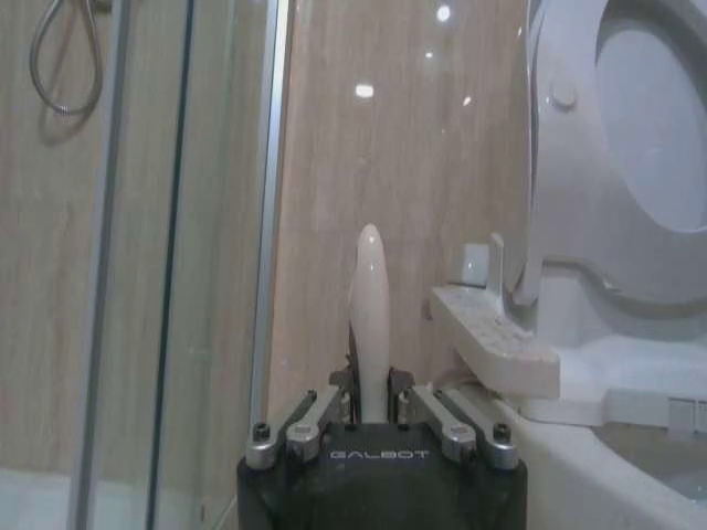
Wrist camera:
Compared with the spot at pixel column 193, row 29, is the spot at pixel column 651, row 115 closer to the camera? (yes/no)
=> No.
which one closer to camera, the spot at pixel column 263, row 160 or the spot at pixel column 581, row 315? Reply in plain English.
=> Going with the spot at pixel column 581, row 315.
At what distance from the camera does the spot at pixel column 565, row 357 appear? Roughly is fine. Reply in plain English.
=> Roughly 44 cm from the viewpoint.
